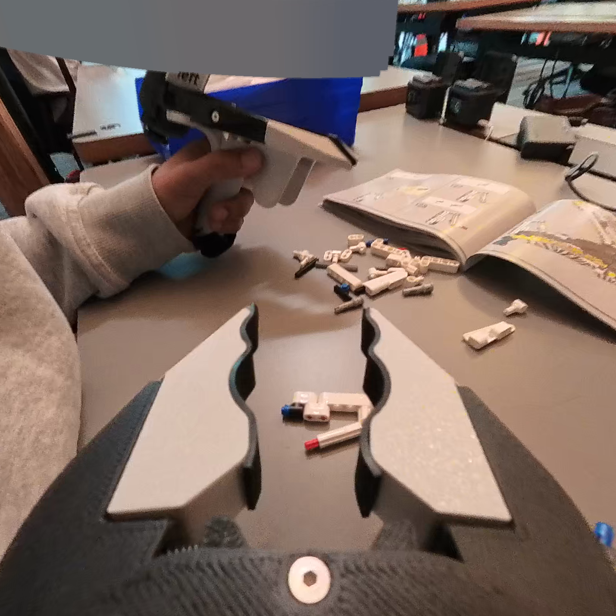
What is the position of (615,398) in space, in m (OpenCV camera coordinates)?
(0.180, 0.054, 0.196)

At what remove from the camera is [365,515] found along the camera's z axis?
0.464ft

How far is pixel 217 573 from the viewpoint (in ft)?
0.154

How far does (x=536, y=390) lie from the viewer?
20.4 centimetres

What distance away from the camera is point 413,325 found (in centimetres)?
25.6

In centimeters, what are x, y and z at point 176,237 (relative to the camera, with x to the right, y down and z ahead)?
(-11.1, -5.7, 30.5)

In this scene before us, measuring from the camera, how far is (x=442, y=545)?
60 mm

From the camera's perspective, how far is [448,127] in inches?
24.36

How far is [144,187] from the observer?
288 millimetres

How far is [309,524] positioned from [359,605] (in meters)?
0.129

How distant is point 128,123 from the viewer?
651mm

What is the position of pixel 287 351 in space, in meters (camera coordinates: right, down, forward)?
(-0.014, 0.033, 0.245)

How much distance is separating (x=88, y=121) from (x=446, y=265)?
0.727 meters

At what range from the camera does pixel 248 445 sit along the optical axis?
0.072 meters

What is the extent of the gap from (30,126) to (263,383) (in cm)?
72.1
